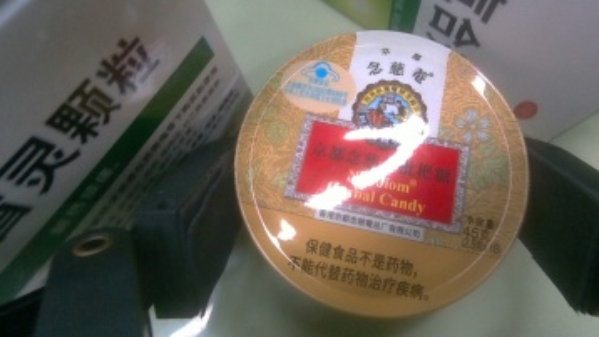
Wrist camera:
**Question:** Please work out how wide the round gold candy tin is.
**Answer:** 6.0 cm

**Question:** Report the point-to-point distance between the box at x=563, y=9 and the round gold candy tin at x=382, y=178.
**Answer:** About 4.8 cm, straight-line.

